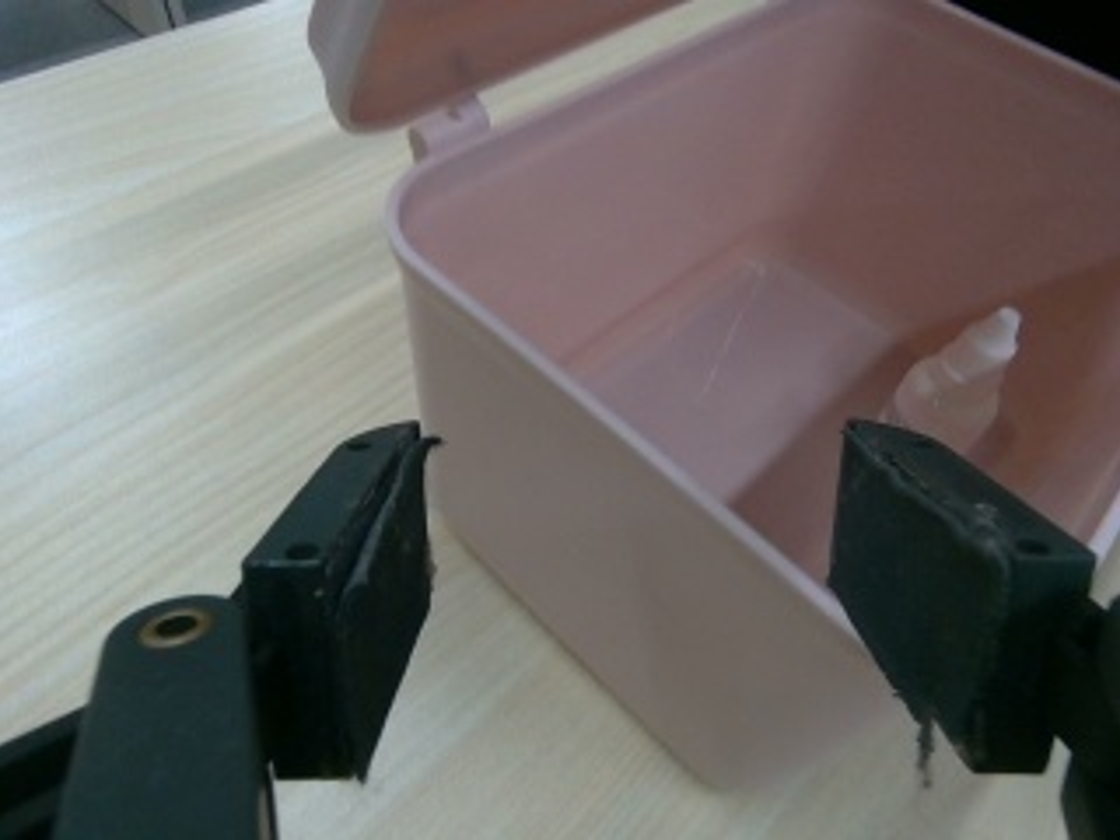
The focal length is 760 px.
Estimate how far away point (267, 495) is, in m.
0.265
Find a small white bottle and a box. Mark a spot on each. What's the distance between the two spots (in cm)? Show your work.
Small white bottle: pixel (960, 376), depth: about 24.2 cm
Box: pixel (603, 526), depth: about 16.9 cm
Difference in the image plane: about 12.3 cm
Depth difference = 24.2 - 16.9 = 7.3 cm
Straight-line distance = sqrt(difference in the image plane^2 + depth difference^2) = sqrt(12.3^2 + 7.3^2) = 14.3 cm
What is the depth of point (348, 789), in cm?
21.3
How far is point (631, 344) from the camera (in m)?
0.321
